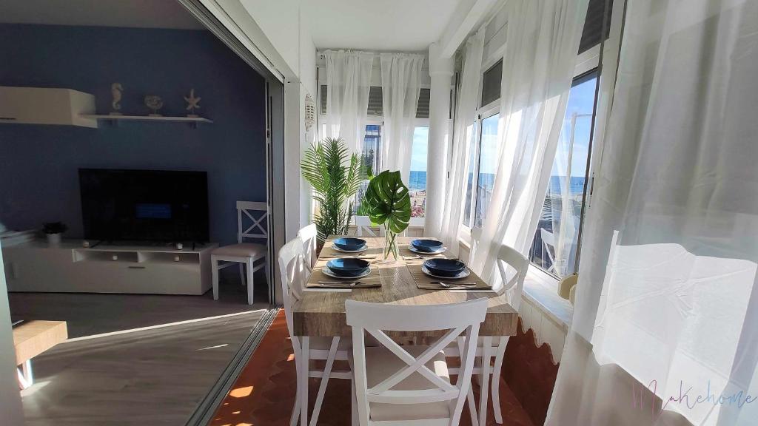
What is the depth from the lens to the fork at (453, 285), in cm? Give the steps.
Opposite edges: (430, 283), (475, 285)
Actual size across the view ~ 21.3 cm
Apparent size = sqrt((475 - 430)**2 + (285 - 283)**2) = 45 px
Focal length ~ 340 px
Depth = focal length * actual size / apparent size = 340 * 21.3 / 45 = 160.9 cm
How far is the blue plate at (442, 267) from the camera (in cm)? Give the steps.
Opposite edges: (423, 265), (466, 267)
Actual size across the view ~ 23.0 cm
Apparent size = sqrt((466 - 423)**2 + (267 - 265)**2) = 43 px
Depth = focal length * actual size / apparent size = 340 * 23.0 / 43 = 181.9 cm
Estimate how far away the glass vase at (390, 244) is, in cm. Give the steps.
Opposite edges: (388, 227), (388, 260)
Actual size across the view ~ 20.0 cm
Apparent size = 260 - 227 = 33 px
Depth = focal length * actual size / apparent size = 340 * 20.0 / 33 = 206.1 cm
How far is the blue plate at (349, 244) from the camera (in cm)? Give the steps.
Opposite edges: (332, 244), (366, 244)
Actual size across the view ~ 22.6 cm
Apparent size = 366 - 332 = 34 px
Depth = focal length * actual size / apparent size = 340 * 22.6 / 34 = 226.0 cm
